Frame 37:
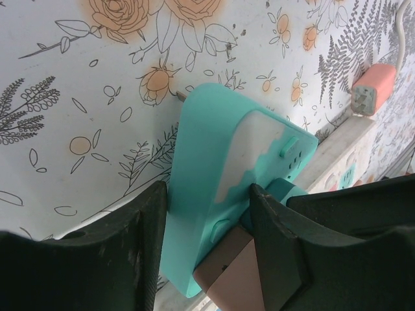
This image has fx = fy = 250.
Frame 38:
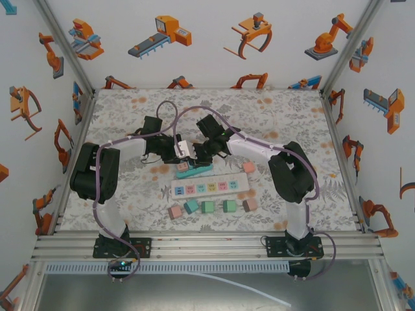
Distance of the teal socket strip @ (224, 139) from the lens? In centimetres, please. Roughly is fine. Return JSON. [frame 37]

{"estimate_cm": 11}

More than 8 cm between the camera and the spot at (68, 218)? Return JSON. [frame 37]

{"estimate": true}

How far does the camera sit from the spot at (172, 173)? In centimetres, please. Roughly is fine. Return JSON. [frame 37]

{"estimate_cm": 13}

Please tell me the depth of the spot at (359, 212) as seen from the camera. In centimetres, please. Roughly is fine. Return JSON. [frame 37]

{"estimate_cm": 13}

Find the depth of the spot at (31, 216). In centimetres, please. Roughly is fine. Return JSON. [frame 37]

{"estimate_cm": 11}

